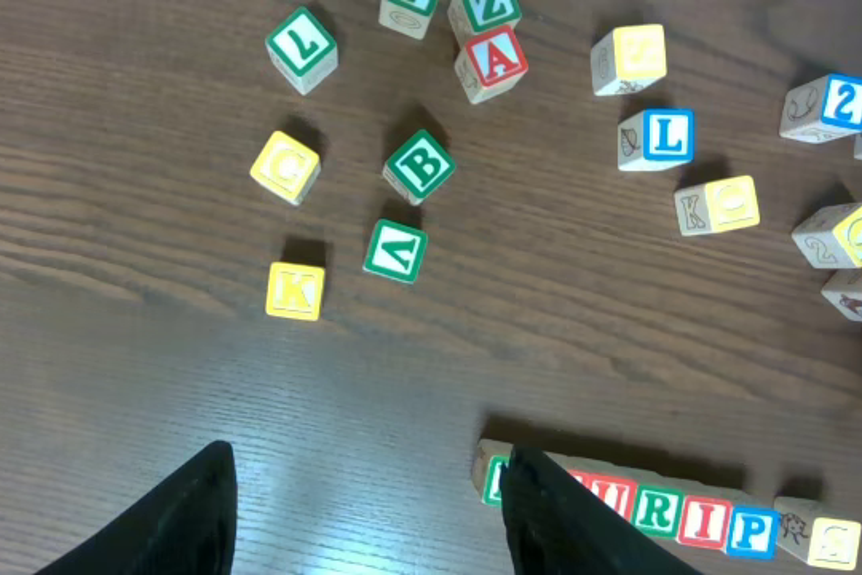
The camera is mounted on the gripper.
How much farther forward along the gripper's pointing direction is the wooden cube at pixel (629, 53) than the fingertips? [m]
0.256 m.
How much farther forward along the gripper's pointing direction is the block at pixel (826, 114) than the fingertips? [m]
0.247 m.
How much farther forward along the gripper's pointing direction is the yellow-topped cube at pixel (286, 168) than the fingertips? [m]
0.221 m.
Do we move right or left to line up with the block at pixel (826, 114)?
Right.
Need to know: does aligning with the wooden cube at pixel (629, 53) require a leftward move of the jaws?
Nope.
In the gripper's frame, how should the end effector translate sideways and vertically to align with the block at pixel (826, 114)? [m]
Right 0.272 m; up 0.031 m.
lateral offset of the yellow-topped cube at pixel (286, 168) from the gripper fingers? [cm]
Left 4.4 cm.
